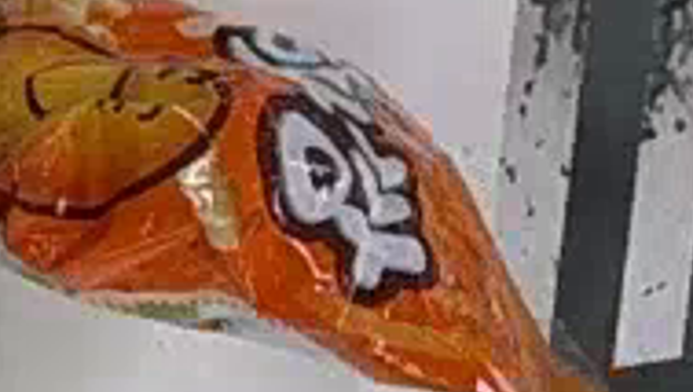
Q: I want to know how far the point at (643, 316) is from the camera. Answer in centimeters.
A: ~234.8 cm
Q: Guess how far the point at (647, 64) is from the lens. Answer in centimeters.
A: ~221.2 cm
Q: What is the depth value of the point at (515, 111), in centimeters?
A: ~182.5 cm
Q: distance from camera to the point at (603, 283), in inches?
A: ~85.4 in
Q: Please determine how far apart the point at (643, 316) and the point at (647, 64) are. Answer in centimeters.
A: ~69.4 cm
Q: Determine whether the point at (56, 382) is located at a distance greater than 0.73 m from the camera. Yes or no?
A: No
